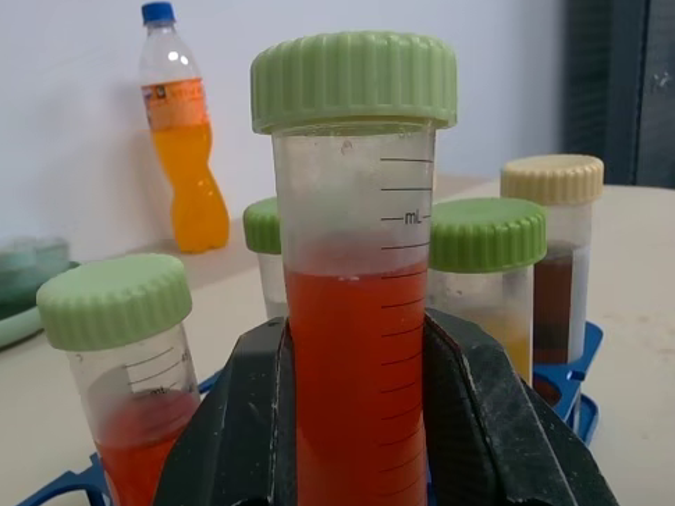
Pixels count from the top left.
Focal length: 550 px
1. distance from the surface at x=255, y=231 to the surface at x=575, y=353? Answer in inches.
5.3
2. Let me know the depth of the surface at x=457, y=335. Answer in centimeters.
8.6
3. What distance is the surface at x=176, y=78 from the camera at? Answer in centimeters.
56.6
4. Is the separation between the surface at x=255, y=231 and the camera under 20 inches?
yes
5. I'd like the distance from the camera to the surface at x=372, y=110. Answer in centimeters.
7.8
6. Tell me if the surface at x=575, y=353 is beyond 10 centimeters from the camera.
yes
